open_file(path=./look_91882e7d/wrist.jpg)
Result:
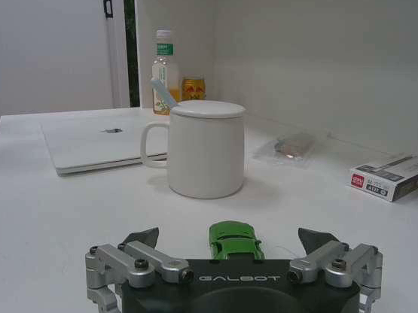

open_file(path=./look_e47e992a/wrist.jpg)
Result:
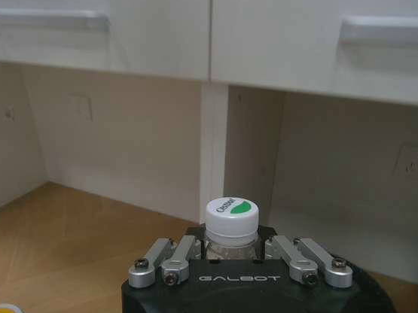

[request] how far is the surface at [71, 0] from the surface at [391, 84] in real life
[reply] roughly 39 centimetres
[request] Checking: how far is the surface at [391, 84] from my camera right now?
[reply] roughly 28 centimetres
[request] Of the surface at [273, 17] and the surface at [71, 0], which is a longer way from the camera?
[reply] the surface at [71, 0]
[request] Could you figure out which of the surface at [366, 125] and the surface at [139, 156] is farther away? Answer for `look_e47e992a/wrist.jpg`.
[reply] the surface at [139, 156]
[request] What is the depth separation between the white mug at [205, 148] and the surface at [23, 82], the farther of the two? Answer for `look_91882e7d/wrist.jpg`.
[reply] roughly 164 centimetres
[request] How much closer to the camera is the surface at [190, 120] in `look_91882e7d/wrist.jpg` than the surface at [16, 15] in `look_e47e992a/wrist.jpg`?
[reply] 11 centimetres
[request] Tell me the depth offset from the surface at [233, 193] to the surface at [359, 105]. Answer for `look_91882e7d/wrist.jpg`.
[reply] roughly 19 centimetres
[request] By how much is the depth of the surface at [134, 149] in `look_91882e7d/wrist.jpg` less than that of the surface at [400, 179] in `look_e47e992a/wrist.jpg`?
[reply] 24 centimetres
